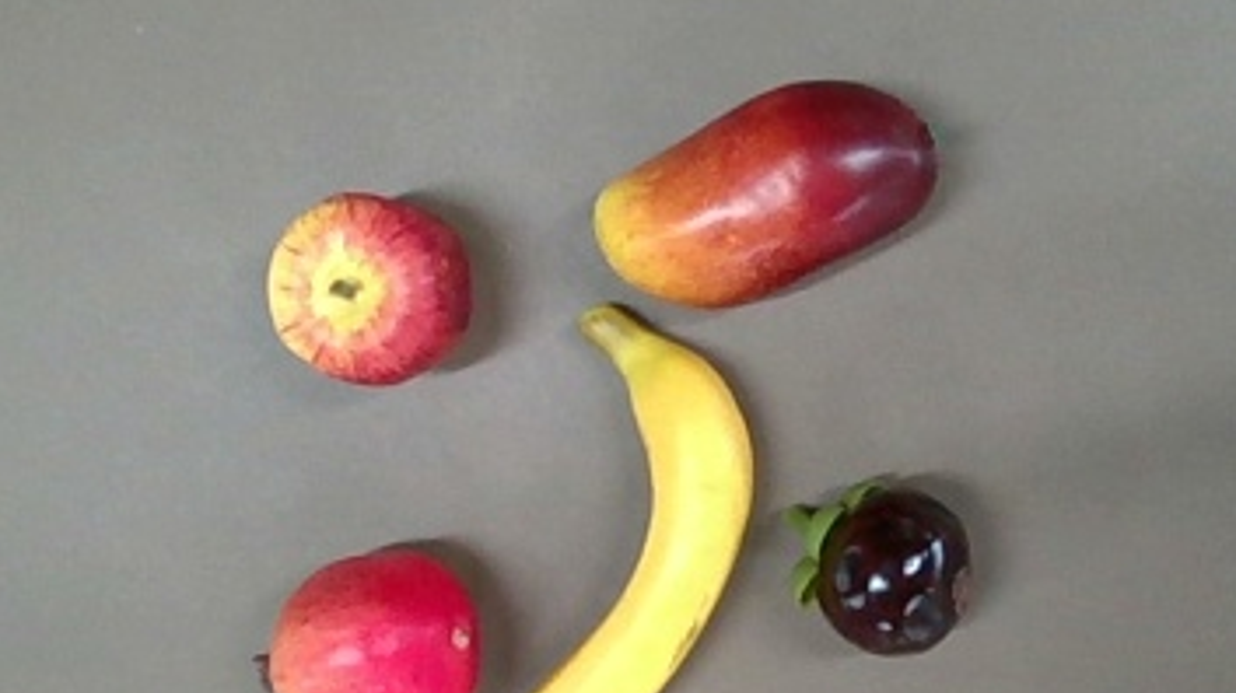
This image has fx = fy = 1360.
Please work out how wide the streaked apple at <365, 274> is. Reply in plain English.
From the image, the width of the streaked apple at <365, 274> is estimated at 3 inches.
teleop here, will the oblong red-and-yellow mango-like fruit at <810, 169> fit between the pads at 4 inches open?
yes
Please, the length of the oblong red-and-yellow mango-like fruit at <810, 169>? Reply in plain English.
In the real world, the longest dimension of the oblong red-and-yellow mango-like fruit at <810, 169> is about 5 inches.
Quick one: is the dark fruit at <887, 547> under 1.7 inches wide?
no
Distance of the banana from the lens? Reply in plain English.
Measured from the camera, the banana is 20 inches away.
